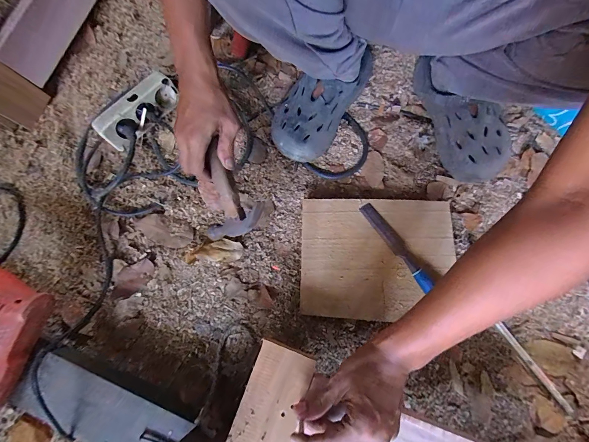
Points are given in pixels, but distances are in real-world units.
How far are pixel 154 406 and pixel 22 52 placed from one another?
2.015 ft

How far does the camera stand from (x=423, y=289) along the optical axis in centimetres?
44.9

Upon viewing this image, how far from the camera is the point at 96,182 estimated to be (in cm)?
51.9

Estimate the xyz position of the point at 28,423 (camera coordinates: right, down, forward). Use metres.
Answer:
(-0.373, 0.284, 0.404)

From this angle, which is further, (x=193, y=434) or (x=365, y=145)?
(x=365, y=145)

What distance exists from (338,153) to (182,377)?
0.47 meters

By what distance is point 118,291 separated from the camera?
0.48 metres

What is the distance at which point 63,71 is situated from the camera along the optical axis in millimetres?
565

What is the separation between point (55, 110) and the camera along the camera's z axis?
54.9 cm

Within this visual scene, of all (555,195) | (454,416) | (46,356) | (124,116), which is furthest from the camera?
(124,116)

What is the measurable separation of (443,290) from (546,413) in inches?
14.18

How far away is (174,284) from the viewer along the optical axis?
0.49 metres

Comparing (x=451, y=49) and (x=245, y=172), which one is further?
(x=245, y=172)

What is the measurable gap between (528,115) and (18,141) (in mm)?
974

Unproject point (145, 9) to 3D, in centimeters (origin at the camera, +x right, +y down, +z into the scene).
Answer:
(-31.7, -44.9, 61.2)

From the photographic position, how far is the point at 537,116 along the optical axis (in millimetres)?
557

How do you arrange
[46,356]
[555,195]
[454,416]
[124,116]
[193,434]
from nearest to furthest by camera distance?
1. [555,195]
2. [193,434]
3. [46,356]
4. [454,416]
5. [124,116]

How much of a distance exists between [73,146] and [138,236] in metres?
0.22

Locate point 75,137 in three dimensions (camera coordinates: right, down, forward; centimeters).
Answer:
(-41.3, -15.8, 54.2)

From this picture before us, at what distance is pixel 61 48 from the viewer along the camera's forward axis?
0.55m

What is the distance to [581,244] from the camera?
0.22 meters

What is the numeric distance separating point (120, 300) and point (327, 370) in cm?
35.6
